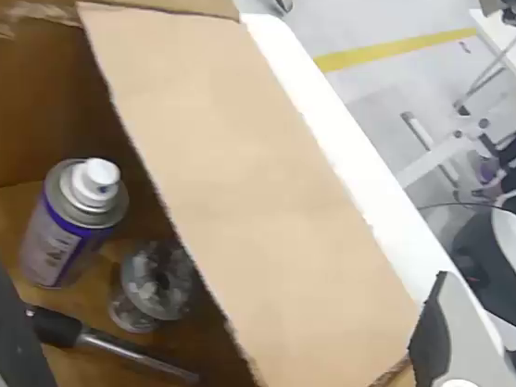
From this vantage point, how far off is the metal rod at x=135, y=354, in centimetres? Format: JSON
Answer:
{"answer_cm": 30.0}
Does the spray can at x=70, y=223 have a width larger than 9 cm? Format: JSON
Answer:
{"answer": false}
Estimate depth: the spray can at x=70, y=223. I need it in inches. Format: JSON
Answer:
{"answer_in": 9.0}
